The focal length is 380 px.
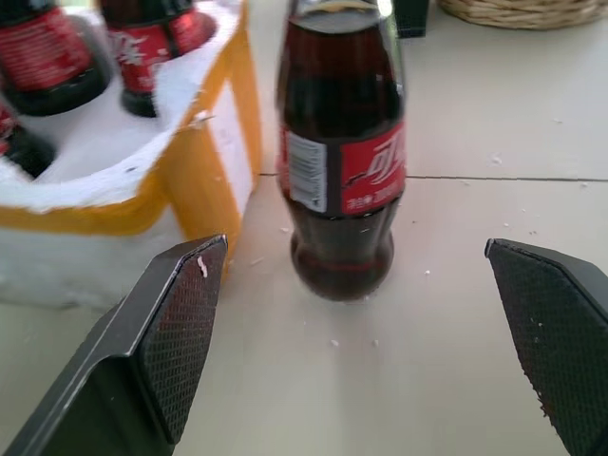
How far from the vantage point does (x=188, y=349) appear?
0.235ft

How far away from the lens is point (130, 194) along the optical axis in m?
0.126

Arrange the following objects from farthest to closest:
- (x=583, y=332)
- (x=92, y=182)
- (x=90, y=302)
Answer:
(x=90, y=302) → (x=92, y=182) → (x=583, y=332)

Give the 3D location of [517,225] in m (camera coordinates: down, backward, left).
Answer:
(-0.001, -0.229, -0.134)

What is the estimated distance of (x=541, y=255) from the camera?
78mm

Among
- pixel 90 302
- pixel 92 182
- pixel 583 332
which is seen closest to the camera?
pixel 583 332

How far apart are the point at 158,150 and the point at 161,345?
0.304ft

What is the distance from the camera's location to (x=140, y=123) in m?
0.208

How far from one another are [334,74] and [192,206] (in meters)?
0.078

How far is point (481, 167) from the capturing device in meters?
0.263

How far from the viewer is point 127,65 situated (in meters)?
0.194

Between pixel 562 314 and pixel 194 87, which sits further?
pixel 194 87

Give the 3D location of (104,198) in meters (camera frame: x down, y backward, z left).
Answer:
(-0.010, -0.126, 0.066)

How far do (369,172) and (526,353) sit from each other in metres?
0.081

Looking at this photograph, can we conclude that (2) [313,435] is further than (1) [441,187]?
No

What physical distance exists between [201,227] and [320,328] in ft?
0.267

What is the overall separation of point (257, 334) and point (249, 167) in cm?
10.4

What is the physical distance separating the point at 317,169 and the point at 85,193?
0.268 ft

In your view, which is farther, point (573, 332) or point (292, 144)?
point (292, 144)

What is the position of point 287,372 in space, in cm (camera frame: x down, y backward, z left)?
(7.1, -18.3, 0.6)

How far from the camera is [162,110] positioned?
0.167 m

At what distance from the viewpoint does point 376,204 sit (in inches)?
6.09

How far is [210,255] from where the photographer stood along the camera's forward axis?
0.088 meters
